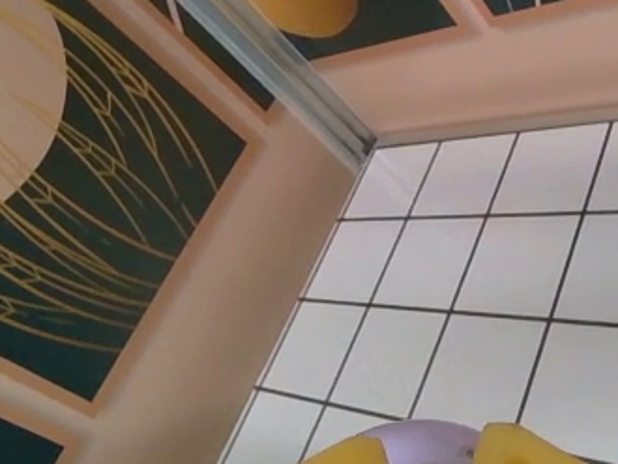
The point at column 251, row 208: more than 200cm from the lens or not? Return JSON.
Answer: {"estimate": false}
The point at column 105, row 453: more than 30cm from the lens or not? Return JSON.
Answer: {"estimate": true}
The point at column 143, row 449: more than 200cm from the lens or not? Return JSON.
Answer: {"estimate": false}
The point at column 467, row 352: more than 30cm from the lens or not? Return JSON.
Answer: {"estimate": true}
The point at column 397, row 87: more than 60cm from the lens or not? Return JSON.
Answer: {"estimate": true}
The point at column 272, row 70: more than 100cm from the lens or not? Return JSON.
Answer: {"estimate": false}
